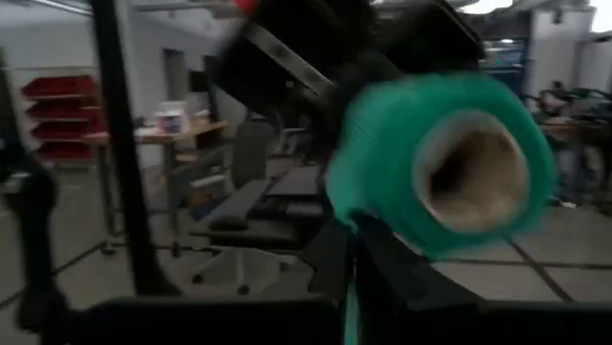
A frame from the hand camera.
Judging by eye, the spot at pixel <104, 181> is 2.99 metres from the camera.
The distance from the camera to the spot at pixel <11, 148> is 0.60 metres.
Of the spot at pixel <314, 92> and the spot at pixel <82, 282>, the one nearer the lens is the spot at pixel <314, 92>.
Between the spot at pixel <22, 220> and the spot at pixel <11, 343>, the object deeper in the scene is the spot at pixel <11, 343>.
The photo places the spot at pixel <512, 23> at a depth of 4.69 metres.
